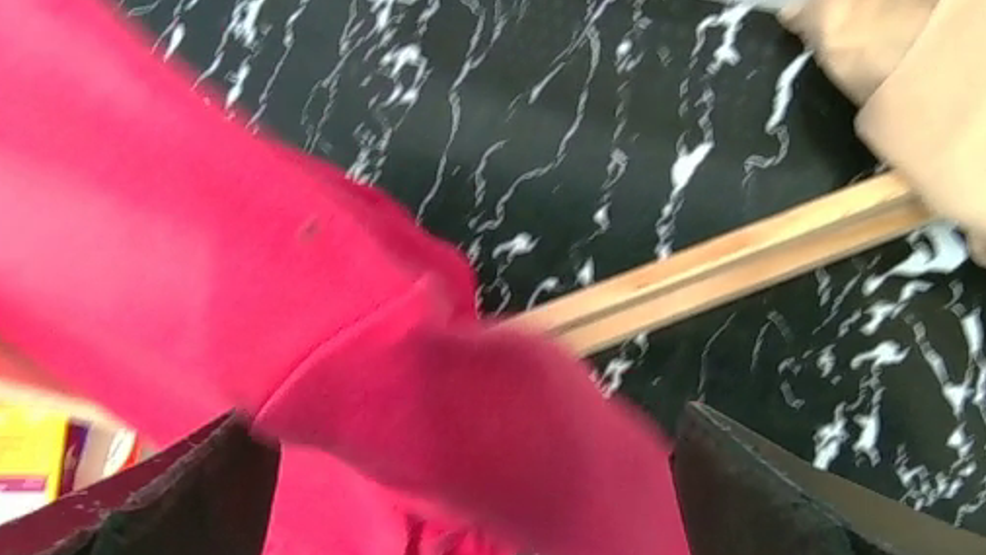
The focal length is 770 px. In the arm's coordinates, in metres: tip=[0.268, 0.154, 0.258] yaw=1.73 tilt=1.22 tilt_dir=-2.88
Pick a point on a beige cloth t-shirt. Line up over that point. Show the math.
Beige cloth t-shirt: at (951, 24)
Where the gripper would land: (611, 518)
Offset right in the picture ≈ 0.161 m
Offset up in the picture ≈ 0.183 m
Picture right, in the arm's axes = (cos(yaw), sin(yaw)) = (cos(1.73), sin(1.73)) = (-0.159, 0.987)
Picture up, in the arm's axes = (-sin(yaw), cos(yaw)) = (-0.987, -0.159)
Move = offset right × picture right + offset up × picture up = 0.161 × (-0.159, 0.987) + 0.183 × (-0.987, -0.159) = (-0.206, 0.130) m
Goal = tip + move = (0.268, 0.154) + (-0.206, 0.130) = (0.062, 0.284) m
Length of the move = √((-0.206)² + 0.130²) = 0.244 m
Lined up already (within 0.02 m)? 0.244 ≥ 0.02, so no
